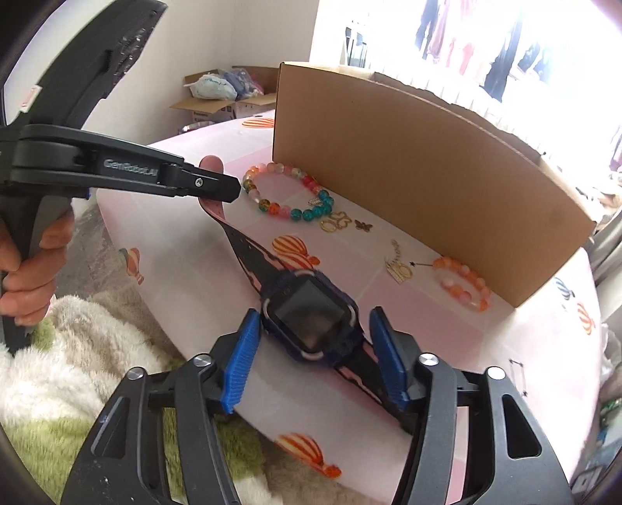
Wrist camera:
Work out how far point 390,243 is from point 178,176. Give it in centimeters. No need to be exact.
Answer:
16 centimeters.
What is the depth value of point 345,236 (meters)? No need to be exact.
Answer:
0.17 meters.
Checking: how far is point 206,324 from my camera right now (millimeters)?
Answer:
116 millimeters.
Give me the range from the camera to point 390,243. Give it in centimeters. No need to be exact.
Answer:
18 centimeters.
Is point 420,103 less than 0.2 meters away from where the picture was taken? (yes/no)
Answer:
Yes.
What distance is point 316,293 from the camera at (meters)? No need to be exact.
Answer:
0.12 meters.
